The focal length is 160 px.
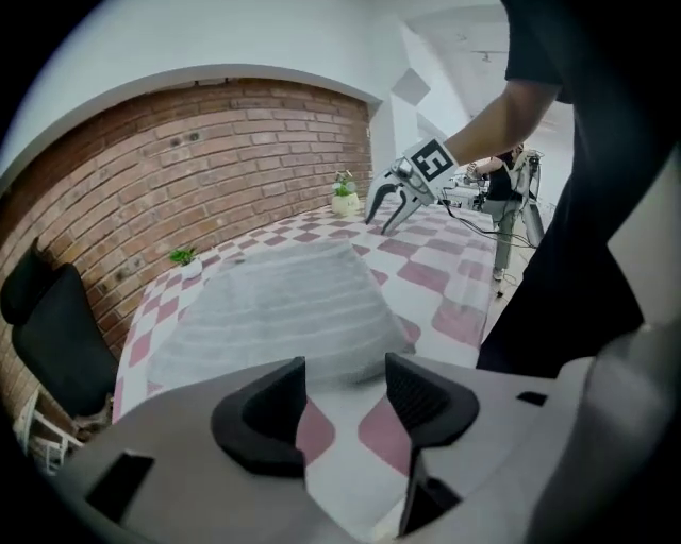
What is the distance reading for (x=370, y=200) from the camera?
298 millimetres

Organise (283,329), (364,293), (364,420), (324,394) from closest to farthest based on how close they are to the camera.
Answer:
1. (364,420)
2. (324,394)
3. (283,329)
4. (364,293)

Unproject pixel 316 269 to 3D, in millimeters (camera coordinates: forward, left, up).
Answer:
(310, 54, 13)

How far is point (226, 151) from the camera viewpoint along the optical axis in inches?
17.57

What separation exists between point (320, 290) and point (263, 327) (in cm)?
10.3

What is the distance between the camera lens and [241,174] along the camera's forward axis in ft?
1.73

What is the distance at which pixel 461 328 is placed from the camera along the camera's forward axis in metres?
0.16

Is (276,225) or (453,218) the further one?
(276,225)

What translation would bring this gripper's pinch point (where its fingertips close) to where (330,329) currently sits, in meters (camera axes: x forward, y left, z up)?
(0.081, 0.025, -0.013)

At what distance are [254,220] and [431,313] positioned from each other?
0.74m

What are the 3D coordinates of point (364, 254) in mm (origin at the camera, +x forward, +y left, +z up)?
(341, -43, 47)

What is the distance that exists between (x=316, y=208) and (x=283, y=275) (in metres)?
0.67

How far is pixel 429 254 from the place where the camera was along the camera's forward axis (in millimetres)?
314

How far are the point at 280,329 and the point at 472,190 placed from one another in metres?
2.18

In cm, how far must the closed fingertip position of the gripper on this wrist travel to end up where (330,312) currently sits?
10.8

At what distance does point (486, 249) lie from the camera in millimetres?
310

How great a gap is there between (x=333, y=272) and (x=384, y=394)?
0.21 meters

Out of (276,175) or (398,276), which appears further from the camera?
(276,175)

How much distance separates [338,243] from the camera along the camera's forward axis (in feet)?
1.29

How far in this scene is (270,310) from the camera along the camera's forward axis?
8.98 inches

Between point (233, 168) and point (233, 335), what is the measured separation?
2.172ft

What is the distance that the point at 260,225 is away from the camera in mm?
667

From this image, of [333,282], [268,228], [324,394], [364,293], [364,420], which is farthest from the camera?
[268,228]

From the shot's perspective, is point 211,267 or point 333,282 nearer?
point 333,282

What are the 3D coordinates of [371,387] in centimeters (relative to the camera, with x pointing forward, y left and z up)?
(13.0, -2.5, -10.3)

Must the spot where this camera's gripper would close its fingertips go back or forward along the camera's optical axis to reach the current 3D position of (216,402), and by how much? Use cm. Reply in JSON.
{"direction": "back", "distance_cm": 6.6}

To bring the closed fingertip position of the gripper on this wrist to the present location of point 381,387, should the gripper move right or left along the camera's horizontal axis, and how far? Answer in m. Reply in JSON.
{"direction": "right", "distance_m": 0.026}
